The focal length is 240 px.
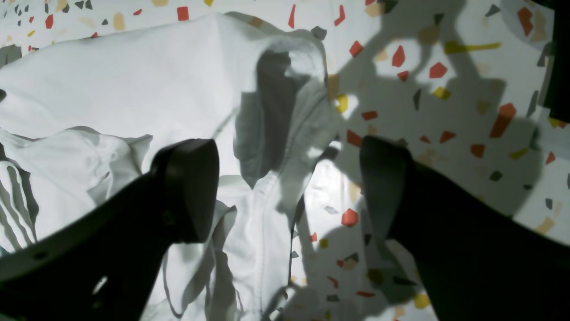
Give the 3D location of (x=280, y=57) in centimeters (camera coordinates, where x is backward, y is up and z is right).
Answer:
(-17.1, 7.2, -0.3)

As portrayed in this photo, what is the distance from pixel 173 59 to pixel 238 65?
5.7 centimetres

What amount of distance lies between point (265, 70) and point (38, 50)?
203 mm

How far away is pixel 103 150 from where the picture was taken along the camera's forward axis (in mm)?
204

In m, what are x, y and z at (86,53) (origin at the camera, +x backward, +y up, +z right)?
(-0.198, 0.088, -0.163)

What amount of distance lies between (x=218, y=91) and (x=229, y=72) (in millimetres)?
16

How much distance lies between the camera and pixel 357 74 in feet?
0.568

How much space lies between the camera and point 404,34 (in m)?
0.164

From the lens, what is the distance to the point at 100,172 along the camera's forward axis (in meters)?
0.205

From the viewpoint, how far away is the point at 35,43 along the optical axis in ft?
0.676

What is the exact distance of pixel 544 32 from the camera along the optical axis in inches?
5.77

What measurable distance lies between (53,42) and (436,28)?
29.9 centimetres

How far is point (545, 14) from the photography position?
14.4 cm

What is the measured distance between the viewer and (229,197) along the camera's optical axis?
0.199 meters

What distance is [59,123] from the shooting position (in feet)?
0.688

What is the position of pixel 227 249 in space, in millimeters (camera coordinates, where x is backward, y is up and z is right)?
(-213, -77, -50)

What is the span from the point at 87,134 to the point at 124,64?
69 mm

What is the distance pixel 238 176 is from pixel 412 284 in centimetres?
17.1
